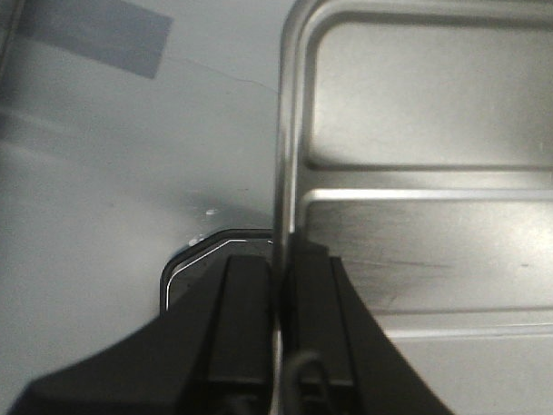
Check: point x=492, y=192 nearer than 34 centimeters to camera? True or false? true
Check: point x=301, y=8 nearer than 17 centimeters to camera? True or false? true
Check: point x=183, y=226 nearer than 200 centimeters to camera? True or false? true
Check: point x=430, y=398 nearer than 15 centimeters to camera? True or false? true
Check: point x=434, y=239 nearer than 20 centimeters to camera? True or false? true
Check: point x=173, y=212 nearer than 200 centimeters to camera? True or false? true
